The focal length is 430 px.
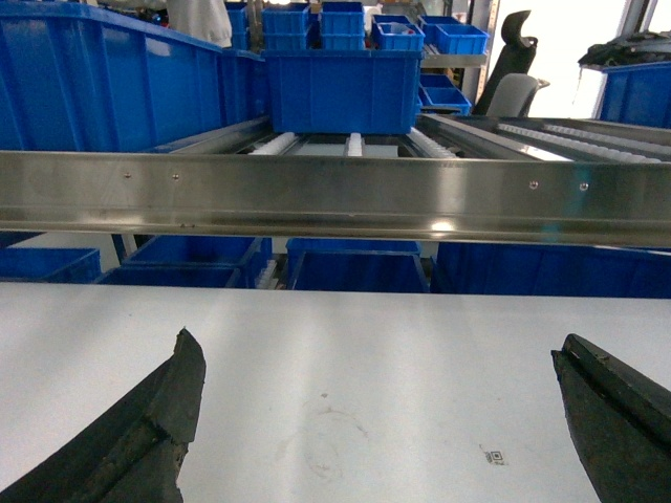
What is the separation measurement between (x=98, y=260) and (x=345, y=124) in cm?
95.6

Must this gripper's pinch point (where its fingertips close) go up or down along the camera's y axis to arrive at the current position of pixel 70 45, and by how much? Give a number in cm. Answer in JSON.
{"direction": "up", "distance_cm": 25.5}

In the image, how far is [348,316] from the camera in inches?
20.66

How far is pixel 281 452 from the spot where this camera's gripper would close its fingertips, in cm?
30.0

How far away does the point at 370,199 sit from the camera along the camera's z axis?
19.81 inches

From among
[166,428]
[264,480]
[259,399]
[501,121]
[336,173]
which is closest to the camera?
[166,428]

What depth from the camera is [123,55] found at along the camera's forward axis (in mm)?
512

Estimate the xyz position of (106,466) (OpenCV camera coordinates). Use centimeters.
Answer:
(-4.1, 3.5, 7.2)

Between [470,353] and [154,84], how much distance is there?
1.793 ft

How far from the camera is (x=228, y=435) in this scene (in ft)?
1.221

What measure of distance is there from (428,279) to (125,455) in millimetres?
1054

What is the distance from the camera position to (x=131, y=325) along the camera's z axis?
0.505m

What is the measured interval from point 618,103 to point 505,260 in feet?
2.178

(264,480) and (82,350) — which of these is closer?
(264,480)

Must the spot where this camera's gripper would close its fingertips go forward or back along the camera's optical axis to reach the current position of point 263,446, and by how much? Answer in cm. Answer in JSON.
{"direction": "forward", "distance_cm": 26.3}

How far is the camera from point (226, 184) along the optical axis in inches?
19.64

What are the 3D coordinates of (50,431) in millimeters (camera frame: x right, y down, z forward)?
(-261, 152, 376)

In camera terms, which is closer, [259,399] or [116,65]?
[259,399]

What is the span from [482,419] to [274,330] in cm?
24.6

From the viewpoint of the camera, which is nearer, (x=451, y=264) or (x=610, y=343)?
(x=610, y=343)

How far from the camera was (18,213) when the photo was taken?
51.4cm

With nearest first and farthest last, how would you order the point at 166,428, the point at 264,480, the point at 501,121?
1. the point at 166,428
2. the point at 264,480
3. the point at 501,121

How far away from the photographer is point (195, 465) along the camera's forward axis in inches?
13.64

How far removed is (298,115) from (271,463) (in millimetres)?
754

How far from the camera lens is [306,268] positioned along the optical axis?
1.199m

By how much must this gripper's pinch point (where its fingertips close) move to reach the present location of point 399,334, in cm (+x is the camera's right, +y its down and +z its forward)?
(5.7, 6.4, 39.7)

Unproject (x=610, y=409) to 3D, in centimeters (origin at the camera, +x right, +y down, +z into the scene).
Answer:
(4.9, 2.8, 7.8)
